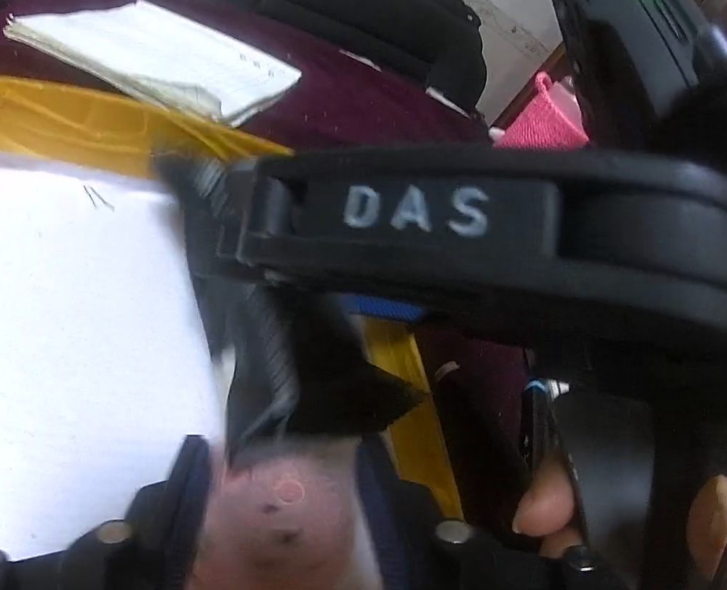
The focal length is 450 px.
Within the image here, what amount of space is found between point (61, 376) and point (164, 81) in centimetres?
19.2

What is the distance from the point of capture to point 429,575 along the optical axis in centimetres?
6.3

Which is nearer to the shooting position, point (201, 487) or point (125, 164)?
point (201, 487)

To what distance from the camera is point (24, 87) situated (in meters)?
0.123

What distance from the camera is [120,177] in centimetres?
16.6

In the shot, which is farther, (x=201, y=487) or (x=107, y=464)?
(x=107, y=464)

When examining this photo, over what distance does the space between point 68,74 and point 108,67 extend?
0.087 feet

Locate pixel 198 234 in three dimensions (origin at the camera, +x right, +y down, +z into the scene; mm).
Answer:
(-56, -22, 146)

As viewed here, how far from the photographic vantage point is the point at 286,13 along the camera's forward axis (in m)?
1.098

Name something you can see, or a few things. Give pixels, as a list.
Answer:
- black housing marked DAS (429, 213)
- black packet (285, 379)

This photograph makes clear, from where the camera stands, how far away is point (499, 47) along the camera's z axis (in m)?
1.646

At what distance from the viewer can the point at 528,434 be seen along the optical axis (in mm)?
243

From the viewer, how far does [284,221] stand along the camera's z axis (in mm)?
77

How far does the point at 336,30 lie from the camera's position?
119.3 centimetres

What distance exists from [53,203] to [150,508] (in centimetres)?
13.6

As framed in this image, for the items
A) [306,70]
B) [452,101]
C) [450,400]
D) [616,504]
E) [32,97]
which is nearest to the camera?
[616,504]

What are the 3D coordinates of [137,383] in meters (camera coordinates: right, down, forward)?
(-0.072, 0.028, 0.127)

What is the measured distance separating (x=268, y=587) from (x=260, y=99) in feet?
0.998
